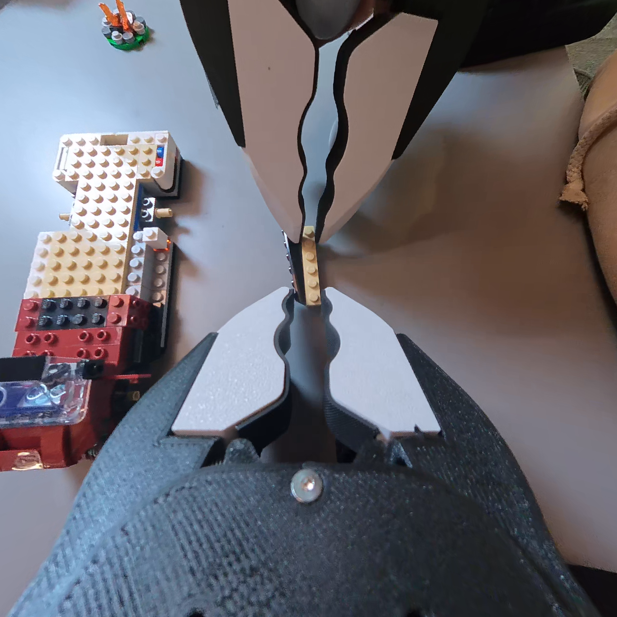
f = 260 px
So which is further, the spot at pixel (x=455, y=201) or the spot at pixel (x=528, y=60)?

the spot at pixel (x=528, y=60)

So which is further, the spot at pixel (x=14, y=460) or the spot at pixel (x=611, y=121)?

the spot at pixel (x=611, y=121)

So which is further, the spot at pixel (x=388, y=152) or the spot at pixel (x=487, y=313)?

the spot at pixel (x=487, y=313)

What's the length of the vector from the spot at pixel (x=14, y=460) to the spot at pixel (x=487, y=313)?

0.228 m

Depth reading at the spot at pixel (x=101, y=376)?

0.107 m

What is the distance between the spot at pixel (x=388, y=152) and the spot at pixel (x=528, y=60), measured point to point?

0.206 m

